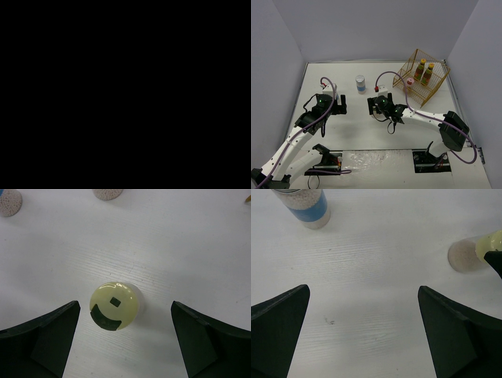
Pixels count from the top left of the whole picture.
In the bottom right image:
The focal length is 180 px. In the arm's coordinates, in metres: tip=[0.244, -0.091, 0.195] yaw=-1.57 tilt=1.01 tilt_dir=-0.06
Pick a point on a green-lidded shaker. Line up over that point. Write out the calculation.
Green-lidded shaker: at (483, 248)
Going straight down, the gripper lands at: (357, 289)
Error right in the picture ≈ 0.176 m
Error up in the picture ≈ 0.059 m
Picture right, in the arm's axes = (cos(yaw), sin(yaw)) = (cos(-1.57), sin(-1.57)) = (0.001, -1.000)
Picture up, in the arm's axes = (-sin(yaw), cos(yaw)) = (1.000, 0.001)
Move = error right × picture right + error up × picture up = 0.176 × (0.001, -1.000) + 0.059 × (1.000, 0.001) = (0.059, -0.176) m
Target = tip + move = (0.244, -0.091) + (0.059, -0.176) = (0.303, -0.267) m
Distance to move = √(0.059² + (-0.176)²) = 0.186 m
Lined up already (within 0.02 m)? 0.186 ≥ 0.02, so no
